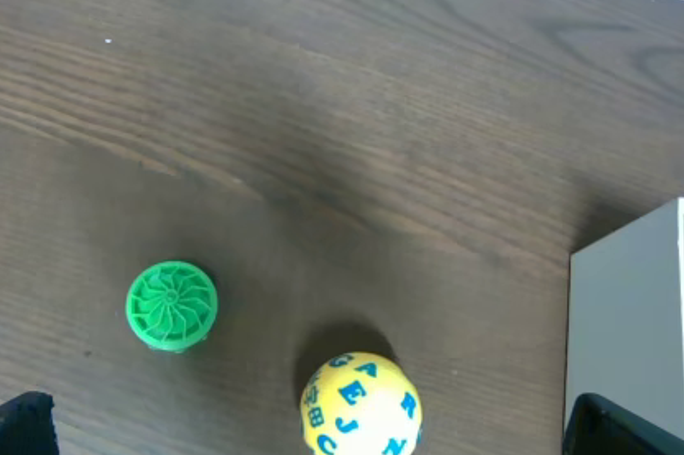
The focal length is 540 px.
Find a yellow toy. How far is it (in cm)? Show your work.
Location: (362, 413)
Endpoints: (303, 416), (421, 416)
Size in pixels = 421 - 303 = 118 px
Actual size: about 6.1 cm
Depth = focal length * actual size / size in pixels = 540 * 6.1 / 118 = 27.9 cm
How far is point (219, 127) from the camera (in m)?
0.388
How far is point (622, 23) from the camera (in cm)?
50.6
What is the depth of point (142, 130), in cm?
37.6
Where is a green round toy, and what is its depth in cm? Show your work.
Location: (173, 298)
Endpoints: (151, 345), (192, 264)
Size in pixels = sqrt((192 - 151)^2 + (345 - 264)^2) = 91 px
Actual size: about 5.2 cm
Depth = focal length * actual size / size in pixels = 540 * 5.2 / 91 = 30.9 cm
